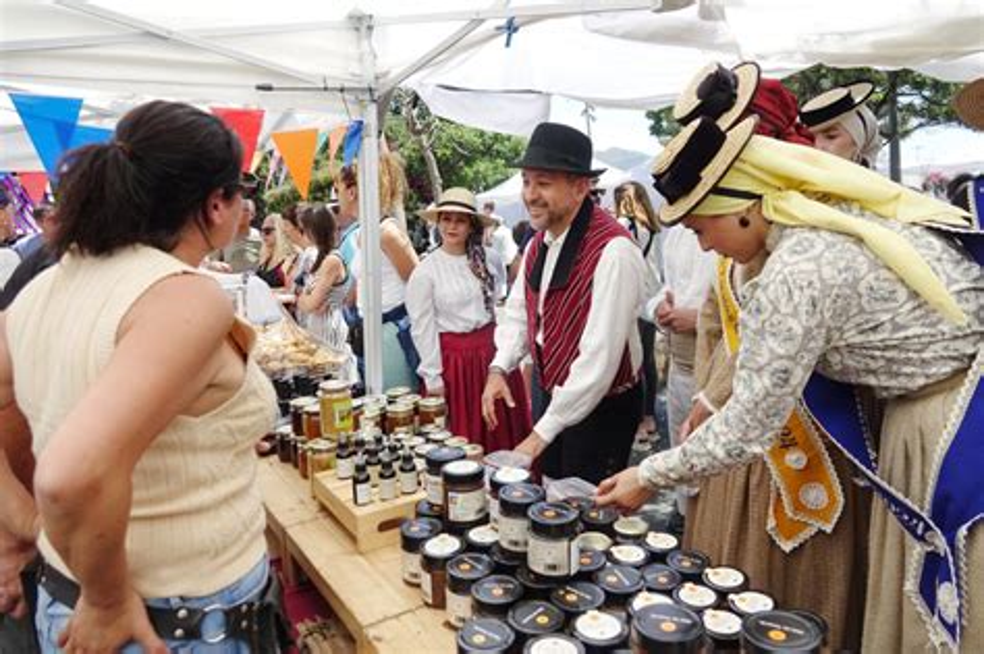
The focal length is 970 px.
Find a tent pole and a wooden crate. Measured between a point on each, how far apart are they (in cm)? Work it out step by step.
Tent pole: at (370, 210), depth ~ 352.8 cm
Wooden crate: at (368, 515), depth ~ 231.8 cm
Difference in the image plane ~ 88.7 cm
Depth difference = 352.8 - 231.8 = 121.0 cm
Straight-line distance = sqrt(difference in the image plane**2 + depth difference**2) = sqrt(88.7**2 + 121.0**2) = 150.0 cm
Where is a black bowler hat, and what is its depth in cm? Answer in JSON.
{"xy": [559, 150], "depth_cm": 279.5}
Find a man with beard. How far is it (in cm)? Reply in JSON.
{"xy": [574, 318], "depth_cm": 283.9}
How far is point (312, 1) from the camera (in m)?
3.16
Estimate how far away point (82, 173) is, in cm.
166.2
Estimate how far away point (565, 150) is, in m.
2.79
